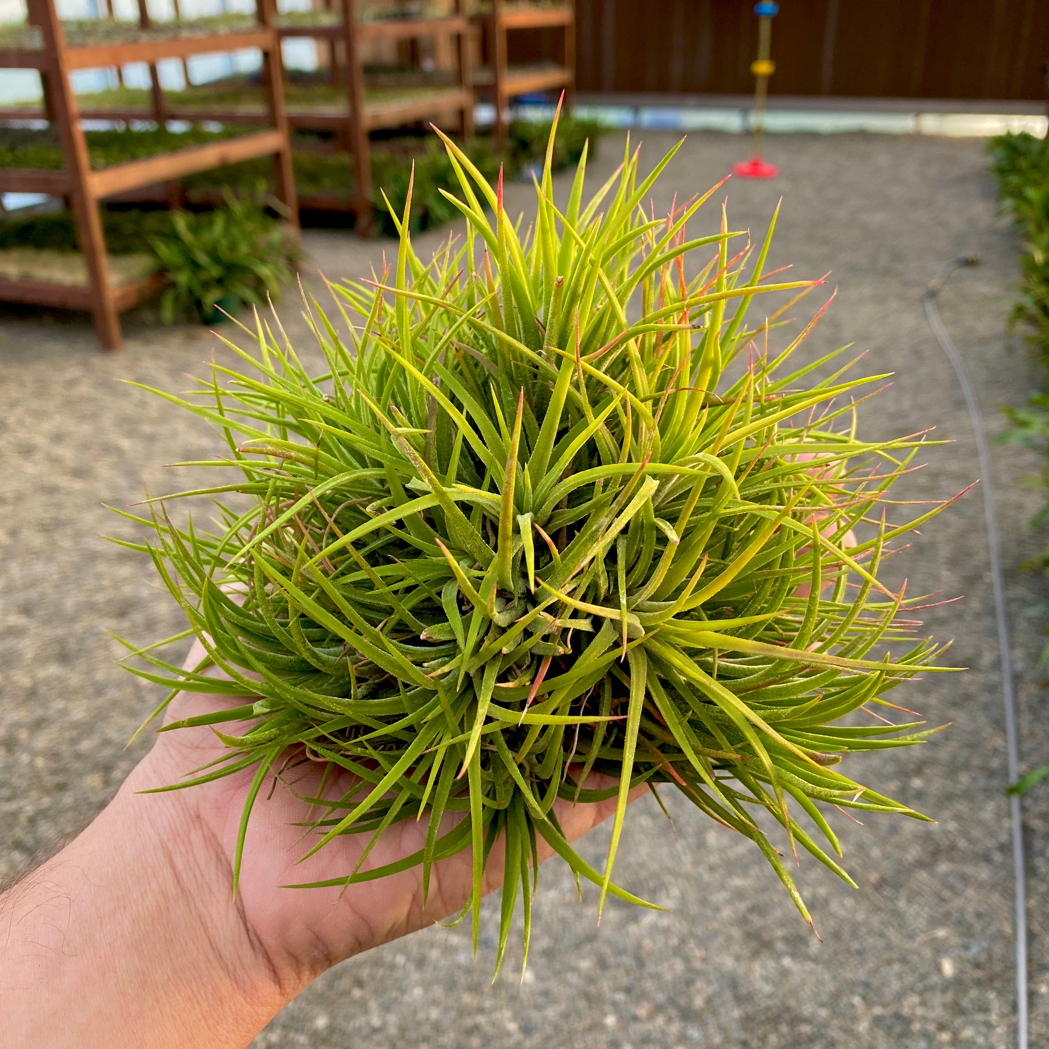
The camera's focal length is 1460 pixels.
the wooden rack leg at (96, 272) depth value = 420 cm
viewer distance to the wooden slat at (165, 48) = 425 cm
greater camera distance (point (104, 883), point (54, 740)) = Point (54, 740)
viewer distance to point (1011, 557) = 347 cm
